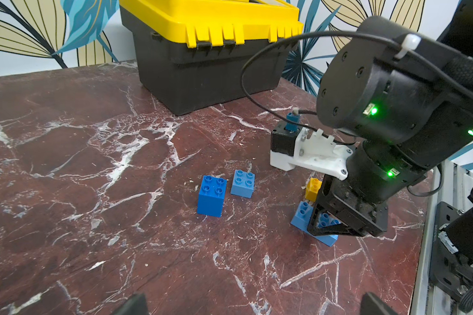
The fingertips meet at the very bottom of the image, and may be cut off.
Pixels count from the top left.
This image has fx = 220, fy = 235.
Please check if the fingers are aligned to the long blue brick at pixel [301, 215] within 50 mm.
No

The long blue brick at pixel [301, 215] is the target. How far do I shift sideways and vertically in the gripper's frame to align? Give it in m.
0.073 m to the right; 0.100 m down

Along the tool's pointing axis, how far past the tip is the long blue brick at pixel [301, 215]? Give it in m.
0.196 m

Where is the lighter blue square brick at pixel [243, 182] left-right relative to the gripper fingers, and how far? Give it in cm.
1.2 cm to the left

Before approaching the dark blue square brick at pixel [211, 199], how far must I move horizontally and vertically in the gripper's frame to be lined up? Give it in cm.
5.1 cm to the left; 6.2 cm down

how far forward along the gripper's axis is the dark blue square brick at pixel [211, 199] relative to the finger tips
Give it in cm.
17.5 cm

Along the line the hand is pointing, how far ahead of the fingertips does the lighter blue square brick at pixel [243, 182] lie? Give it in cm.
22.7 cm

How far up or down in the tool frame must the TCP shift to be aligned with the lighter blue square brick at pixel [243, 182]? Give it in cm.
6.7 cm down

